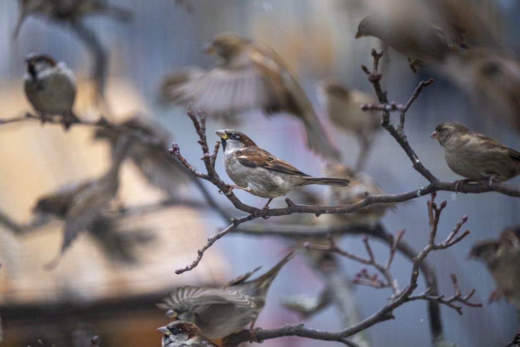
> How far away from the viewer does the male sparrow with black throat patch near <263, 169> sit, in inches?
~30.9 in.
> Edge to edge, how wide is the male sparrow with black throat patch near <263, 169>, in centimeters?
~4.5 cm.
